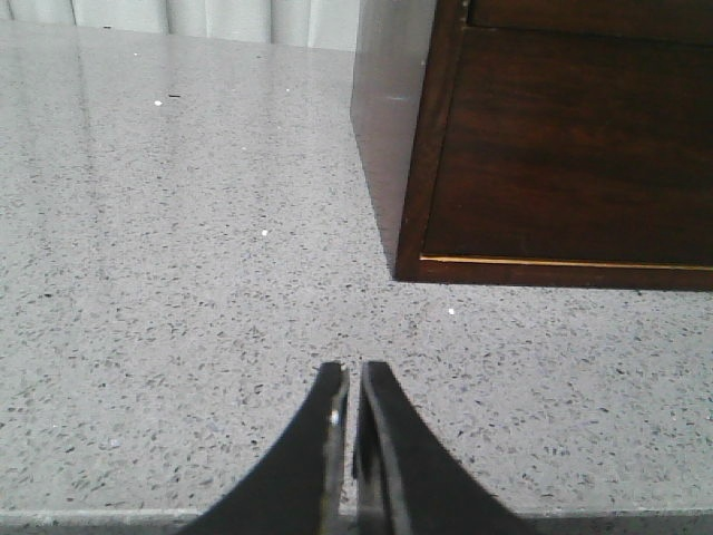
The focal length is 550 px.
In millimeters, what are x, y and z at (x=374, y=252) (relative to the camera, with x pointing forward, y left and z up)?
(286, -9, -4)

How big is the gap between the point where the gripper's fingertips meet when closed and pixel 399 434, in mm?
34

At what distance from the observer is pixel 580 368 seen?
22.0 cm

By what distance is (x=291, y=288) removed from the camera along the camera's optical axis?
25.3 cm

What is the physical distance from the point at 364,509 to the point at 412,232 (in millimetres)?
156

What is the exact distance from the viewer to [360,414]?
0.345 feet

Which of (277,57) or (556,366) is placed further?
(277,57)

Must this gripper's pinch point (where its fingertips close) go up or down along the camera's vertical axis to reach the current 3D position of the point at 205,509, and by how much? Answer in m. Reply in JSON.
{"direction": "down", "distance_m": 0.042}

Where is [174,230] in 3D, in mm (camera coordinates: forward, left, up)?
(289, 96, 8)

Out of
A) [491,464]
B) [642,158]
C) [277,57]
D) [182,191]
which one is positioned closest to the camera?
[491,464]

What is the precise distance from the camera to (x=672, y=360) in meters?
0.229

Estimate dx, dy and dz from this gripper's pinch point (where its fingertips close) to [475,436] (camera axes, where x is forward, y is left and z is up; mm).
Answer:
(70, -40, -31)

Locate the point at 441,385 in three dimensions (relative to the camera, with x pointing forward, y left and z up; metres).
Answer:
(0.206, -0.032, -0.052)

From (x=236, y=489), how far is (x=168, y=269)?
205 mm

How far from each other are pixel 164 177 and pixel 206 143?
0.065m

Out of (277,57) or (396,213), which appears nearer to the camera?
(396,213)

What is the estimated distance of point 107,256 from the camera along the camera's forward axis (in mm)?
263

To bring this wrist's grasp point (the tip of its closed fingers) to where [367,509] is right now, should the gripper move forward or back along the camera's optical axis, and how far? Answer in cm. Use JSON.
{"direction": "back", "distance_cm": 1.8}

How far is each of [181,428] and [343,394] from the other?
0.105 metres

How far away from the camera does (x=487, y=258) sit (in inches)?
10.05

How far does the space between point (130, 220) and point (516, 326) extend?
204 millimetres

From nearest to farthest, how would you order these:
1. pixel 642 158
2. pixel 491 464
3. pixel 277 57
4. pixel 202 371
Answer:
pixel 491 464 < pixel 202 371 < pixel 642 158 < pixel 277 57

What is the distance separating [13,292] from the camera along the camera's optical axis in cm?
23.4

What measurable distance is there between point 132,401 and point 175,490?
1.59 inches

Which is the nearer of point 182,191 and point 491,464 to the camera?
point 491,464

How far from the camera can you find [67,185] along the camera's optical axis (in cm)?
32.2

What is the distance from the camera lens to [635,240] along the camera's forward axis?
0.843 ft
